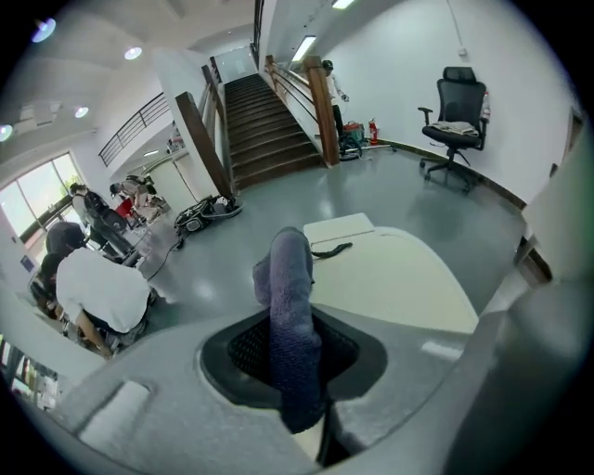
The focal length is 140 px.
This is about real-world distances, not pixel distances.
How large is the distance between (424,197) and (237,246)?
135.5 centimetres

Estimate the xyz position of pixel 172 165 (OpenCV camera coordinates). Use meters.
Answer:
(-1.296, -0.731, 1.104)

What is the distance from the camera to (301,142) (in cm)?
181.0

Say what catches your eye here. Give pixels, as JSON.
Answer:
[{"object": "cloth", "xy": [290, 326]}, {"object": "flat lid", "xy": [390, 277]}]

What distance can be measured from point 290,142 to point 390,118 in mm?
1620

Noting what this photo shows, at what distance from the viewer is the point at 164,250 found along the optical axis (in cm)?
110.3

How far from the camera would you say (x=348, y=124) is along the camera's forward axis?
1.787m

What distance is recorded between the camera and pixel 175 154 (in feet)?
3.844

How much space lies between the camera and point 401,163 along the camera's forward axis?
127.1 centimetres

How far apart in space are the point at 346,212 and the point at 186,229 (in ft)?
4.613

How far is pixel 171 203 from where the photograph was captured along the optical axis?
4.011 ft

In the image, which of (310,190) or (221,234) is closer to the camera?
(221,234)

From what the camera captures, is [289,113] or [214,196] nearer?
[214,196]

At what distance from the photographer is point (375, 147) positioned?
1.827 metres

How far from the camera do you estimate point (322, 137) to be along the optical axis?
1469 mm

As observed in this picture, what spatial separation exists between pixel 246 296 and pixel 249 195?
3.908 ft

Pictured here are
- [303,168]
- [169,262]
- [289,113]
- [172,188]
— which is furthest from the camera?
[289,113]

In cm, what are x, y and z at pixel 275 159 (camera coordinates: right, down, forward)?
(-27.6, -103.2, 176.2)
